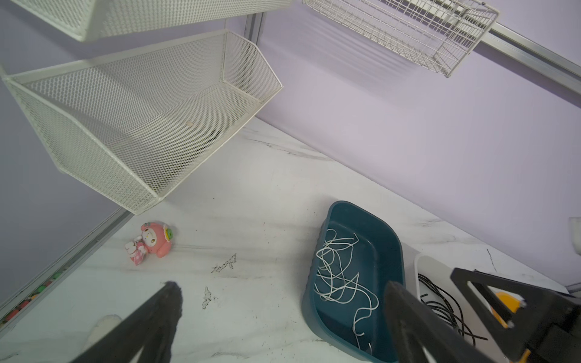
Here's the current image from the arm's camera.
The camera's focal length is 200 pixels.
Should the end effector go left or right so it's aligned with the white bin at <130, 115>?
left

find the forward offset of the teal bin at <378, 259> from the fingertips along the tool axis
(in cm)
25.8 centimeters

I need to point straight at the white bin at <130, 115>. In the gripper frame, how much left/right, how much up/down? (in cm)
left: 20.6 centimeters / up: 3.5 centimeters

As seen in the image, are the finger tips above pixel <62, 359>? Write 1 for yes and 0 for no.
1

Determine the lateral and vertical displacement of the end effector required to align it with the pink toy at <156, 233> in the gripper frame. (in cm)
left: 19.0 centimeters / down: 11.8 centimeters

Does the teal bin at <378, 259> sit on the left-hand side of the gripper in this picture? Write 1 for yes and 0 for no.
0

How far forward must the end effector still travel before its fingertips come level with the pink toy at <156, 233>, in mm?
180 millimeters

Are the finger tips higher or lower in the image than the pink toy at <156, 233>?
lower

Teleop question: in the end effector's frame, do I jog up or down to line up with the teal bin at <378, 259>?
down

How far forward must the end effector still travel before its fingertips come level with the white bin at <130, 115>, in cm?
22.4 centimeters

